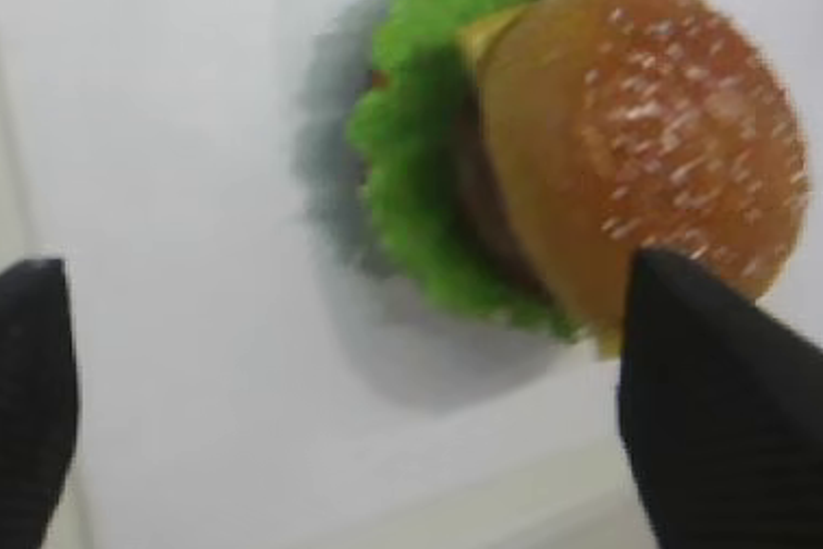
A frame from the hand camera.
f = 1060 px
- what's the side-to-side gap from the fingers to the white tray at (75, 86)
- Left 63 mm.
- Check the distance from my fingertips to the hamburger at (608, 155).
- Approximately 132 mm.
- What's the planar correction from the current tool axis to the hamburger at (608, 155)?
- Right 60 mm; down 23 mm.
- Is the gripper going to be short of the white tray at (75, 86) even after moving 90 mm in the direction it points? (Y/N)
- Y.
